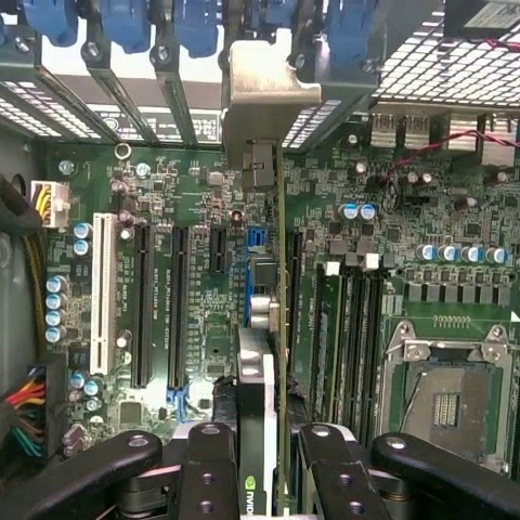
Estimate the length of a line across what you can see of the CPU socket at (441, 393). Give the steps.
Actual size ≈ 7.7 cm
Edges: (382, 388), (509, 399)
Size in the image = √((509 − 382)² + (399 − 388)²) = 127 px
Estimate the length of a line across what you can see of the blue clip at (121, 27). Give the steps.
Actual size ≈ 1.3 cm
Edges: (103, 27), (151, 27)
Size in the image = 151 − 103 = 48 px
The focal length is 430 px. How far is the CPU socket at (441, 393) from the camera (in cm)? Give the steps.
Distance from the camera = focal length × actual size ÷ size in the image = 430 × 7.7 ÷ 127 = 26.1 cm
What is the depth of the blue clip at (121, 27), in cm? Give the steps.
Distance from the camera = focal length × actual size ÷ size in the image = 430 × 1.3 ÷ 48 = 11.6 cm
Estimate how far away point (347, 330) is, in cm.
24.2
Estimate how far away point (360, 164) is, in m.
0.226
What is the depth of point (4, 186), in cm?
18.5
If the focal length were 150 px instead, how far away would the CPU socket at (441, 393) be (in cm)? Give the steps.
Distance from the camera = focal length × actual size ÷ size in the image = 150 × 7.7 ÷ 127 = 9.1 cm
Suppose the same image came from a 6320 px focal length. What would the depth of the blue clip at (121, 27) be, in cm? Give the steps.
Distance from the camera = focal length × actual size ÷ size in the image = 6320 × 1.3 ÷ 48 = 171.2 cm
